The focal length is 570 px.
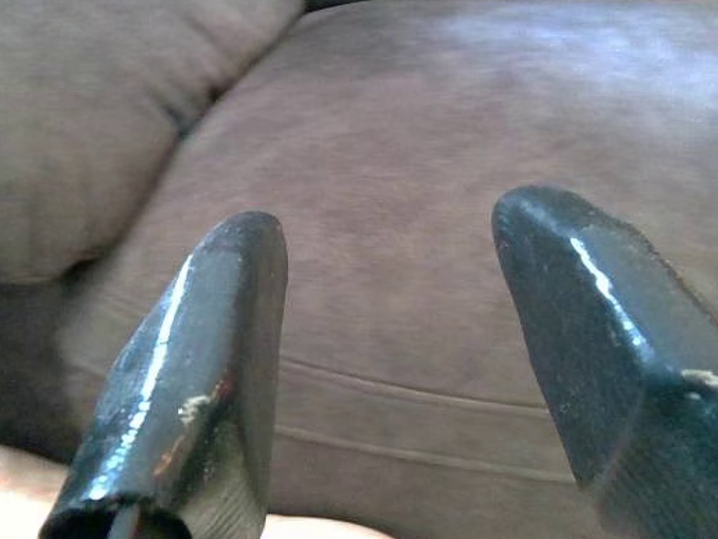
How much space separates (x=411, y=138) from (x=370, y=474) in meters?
0.186

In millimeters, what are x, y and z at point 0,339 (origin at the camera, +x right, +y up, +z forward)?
(-207, -40, 312)

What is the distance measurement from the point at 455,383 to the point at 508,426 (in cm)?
3.2

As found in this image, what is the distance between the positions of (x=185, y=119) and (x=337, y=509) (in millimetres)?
257

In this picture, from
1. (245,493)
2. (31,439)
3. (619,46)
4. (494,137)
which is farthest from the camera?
(619,46)

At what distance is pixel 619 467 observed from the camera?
0.068m

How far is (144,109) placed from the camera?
1.026 ft

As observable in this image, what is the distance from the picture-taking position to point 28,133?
24.3cm

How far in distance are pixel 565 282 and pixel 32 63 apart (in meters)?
0.276

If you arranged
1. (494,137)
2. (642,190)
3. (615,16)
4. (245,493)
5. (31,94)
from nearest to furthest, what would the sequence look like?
(245,493), (31,94), (642,190), (494,137), (615,16)

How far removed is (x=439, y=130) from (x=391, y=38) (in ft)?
0.527

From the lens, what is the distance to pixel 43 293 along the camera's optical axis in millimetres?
291

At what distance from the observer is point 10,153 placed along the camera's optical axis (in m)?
0.235

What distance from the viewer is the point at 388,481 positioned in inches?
11.63

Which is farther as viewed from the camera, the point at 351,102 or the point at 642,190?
the point at 351,102

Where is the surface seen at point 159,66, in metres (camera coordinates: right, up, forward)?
(-0.125, 0.127, 0.336)

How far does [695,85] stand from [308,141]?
0.788 feet

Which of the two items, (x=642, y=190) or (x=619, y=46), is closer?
(x=642, y=190)

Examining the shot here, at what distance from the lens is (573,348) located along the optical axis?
75mm

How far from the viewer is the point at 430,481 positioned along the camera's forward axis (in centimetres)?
29.3

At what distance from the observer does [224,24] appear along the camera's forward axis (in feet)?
1.430

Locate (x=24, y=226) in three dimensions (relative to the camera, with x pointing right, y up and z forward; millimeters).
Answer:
(-153, 20, 244)

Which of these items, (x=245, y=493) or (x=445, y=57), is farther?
(x=445, y=57)
